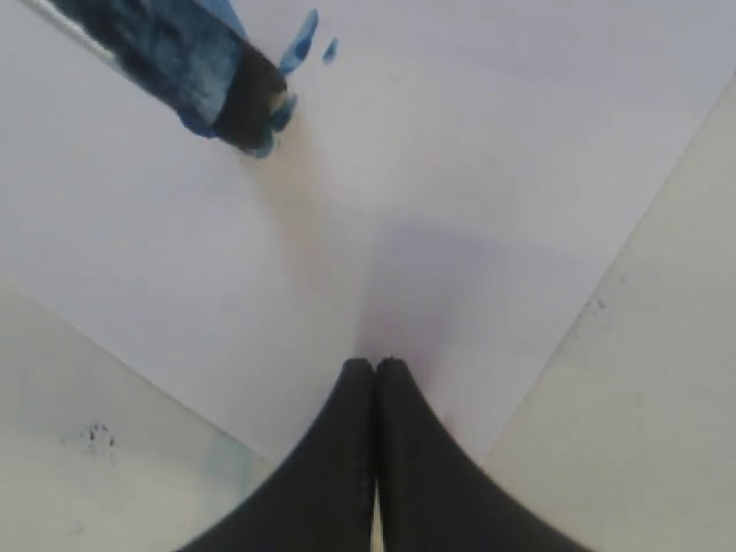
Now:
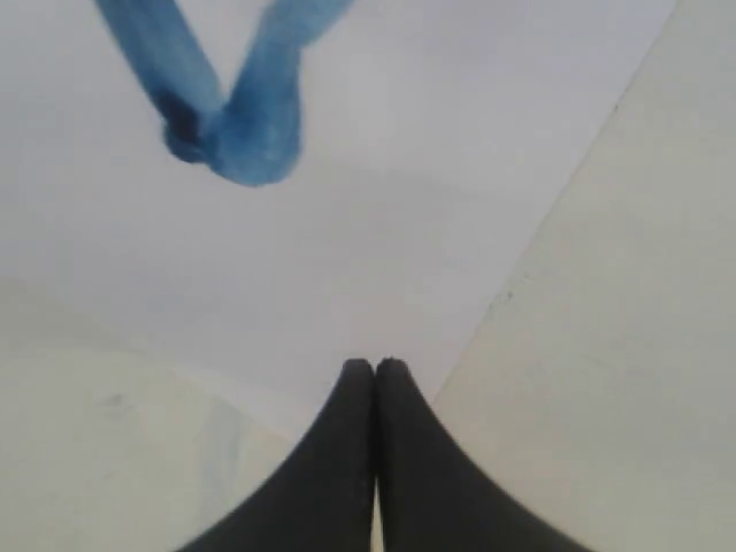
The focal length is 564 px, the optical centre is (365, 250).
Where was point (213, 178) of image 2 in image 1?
[229, 155]
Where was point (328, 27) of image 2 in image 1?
out of view
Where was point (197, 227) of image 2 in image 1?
[209, 214]
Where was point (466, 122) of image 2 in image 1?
[545, 85]
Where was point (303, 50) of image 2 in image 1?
out of view
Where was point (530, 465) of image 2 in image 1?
[623, 520]
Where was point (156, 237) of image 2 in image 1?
[160, 227]
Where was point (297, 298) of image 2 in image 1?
[330, 304]
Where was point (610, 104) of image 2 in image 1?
[730, 62]
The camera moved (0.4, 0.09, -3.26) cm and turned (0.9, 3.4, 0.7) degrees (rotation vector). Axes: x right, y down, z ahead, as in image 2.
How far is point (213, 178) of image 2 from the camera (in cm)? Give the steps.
Match in image 1: (229, 155)
Lens distortion: small
Corrected for the turn = (229, 155) rotated by (-0.9, -3.4, -0.7) degrees = (192, 165)
Disparity in x = 192 - 213 = -21 px
Pixels from centre = 192 - 365 = -173 px
Depth = (focal length * move right - pixels from centre * move ahead) / disparity = (564 * 0.4 - (-173) * (-3.26)) / (-21) = (225.6 - 563.98) / (-21) = -338.38 / (-21) = 16.1 cm
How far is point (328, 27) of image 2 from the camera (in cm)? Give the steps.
Match in image 1: out of view, so can't triangulate
Depth ~ 17.0 cm
